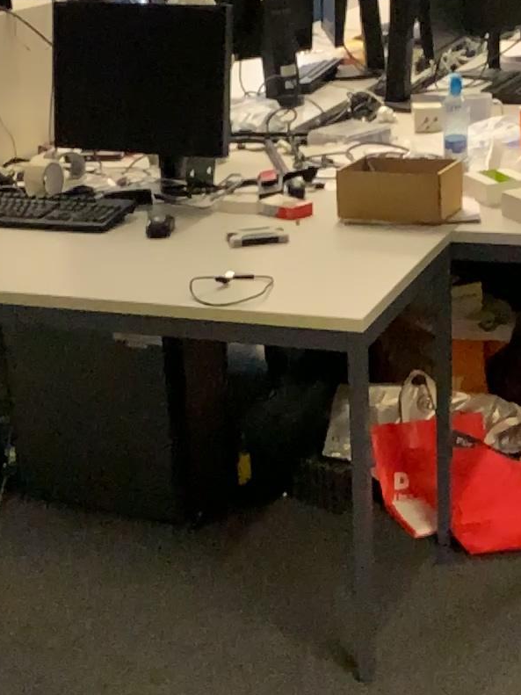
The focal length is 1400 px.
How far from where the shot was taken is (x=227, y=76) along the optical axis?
4185mm

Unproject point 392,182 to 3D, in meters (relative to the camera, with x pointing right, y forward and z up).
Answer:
(0.29, 3.02, 0.36)

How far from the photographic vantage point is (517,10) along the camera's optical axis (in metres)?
4.64

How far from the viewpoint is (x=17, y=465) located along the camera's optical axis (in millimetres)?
3512

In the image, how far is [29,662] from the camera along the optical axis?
2.75 metres

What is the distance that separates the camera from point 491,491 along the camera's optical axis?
3178 millimetres

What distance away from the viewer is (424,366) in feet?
9.99

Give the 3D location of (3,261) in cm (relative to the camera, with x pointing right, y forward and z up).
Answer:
(-51, 281, 17)

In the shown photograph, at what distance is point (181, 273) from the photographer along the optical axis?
8.78 ft

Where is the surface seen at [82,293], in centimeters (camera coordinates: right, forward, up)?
(-33, 261, 10)

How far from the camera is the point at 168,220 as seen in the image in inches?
118

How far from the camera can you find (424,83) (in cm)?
419
